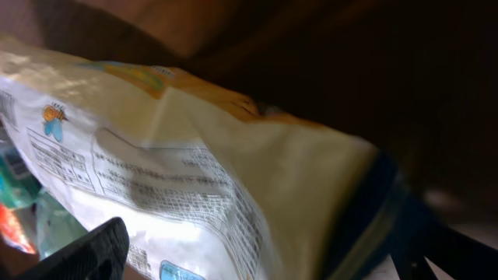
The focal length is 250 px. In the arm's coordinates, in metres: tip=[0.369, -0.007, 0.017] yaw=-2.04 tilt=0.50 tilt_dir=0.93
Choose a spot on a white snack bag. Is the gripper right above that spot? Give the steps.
White snack bag: pixel (152, 148)
Where the gripper would land: (276, 194)
Gap right in the picture: about -0.034 m
Gap up in the picture: about 0.030 m
Picture right, in the arm's axes = (cos(yaw), sin(yaw)) = (cos(-2.04), sin(-2.04)) = (-0.452, -0.892)
Picture up, in the arm's axes = (-sin(yaw), cos(yaw)) = (0.892, -0.452)
Move = gap right * picture right + gap up * picture up = -0.034 * (-0.452, -0.892) + 0.030 * (0.892, -0.452) = (0.042, 0.017) m
Target = tip + move = (0.369, -0.007) + (0.042, 0.017) = (0.411, 0.010) m
Length of the move = sqrt(0.042^2 + 0.017^2) = 0.045 m
Lined up (within 0.02 m)? 0.045 >= 0.02, so no
